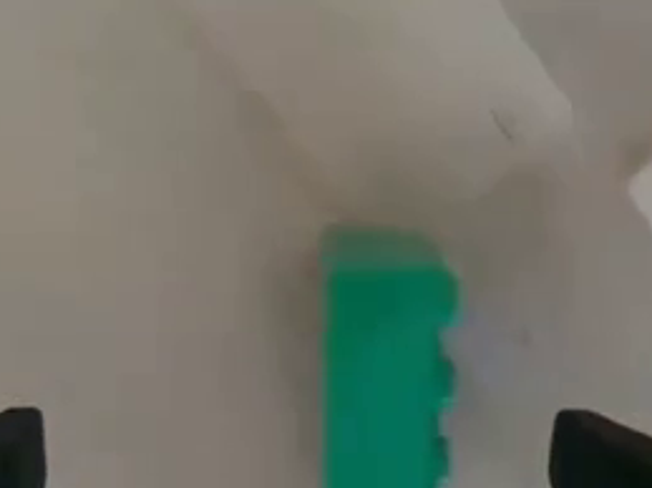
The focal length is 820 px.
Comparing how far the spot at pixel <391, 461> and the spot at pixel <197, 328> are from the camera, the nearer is the spot at pixel <391, 461>.
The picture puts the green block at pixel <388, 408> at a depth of 146mm.
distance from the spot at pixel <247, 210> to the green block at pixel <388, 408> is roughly 52mm
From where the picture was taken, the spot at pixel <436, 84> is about 165mm away.
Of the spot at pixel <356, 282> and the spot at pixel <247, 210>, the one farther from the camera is the spot at pixel <247, 210>.
